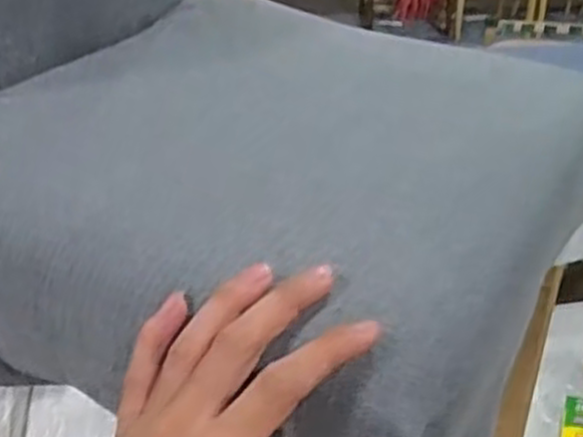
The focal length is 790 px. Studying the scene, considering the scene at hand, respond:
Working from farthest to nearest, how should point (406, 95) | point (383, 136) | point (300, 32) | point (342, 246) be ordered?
point (300, 32)
point (406, 95)
point (383, 136)
point (342, 246)

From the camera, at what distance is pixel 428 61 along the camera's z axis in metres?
0.571

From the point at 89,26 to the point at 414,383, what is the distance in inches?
15.93

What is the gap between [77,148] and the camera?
44.3 cm

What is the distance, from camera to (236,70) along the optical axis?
1.754 ft

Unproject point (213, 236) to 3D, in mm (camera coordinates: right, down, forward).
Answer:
(-37, 8, 377)

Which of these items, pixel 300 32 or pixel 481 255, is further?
pixel 300 32

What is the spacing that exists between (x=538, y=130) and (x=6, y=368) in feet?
1.122

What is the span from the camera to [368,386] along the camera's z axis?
0.316 metres

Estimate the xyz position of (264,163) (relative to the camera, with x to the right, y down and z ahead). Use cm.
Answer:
(-1.4, -2.9, 42.6)

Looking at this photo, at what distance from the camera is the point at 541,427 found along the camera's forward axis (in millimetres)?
1228

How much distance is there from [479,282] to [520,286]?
0.050 m

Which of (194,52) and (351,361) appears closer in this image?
(351,361)

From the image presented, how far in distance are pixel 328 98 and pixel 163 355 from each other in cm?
22.8

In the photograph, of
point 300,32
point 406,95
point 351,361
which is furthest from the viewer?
point 300,32

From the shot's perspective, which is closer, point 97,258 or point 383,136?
point 97,258

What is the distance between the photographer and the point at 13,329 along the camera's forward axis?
40.6 cm

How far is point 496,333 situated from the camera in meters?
0.368

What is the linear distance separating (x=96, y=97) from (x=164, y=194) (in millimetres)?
132

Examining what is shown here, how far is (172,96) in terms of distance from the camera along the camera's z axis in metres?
0.503

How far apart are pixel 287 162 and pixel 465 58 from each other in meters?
0.219

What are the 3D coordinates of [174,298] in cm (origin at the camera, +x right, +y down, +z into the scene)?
(-5.0, 3.5, 34.6)

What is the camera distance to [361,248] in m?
0.363
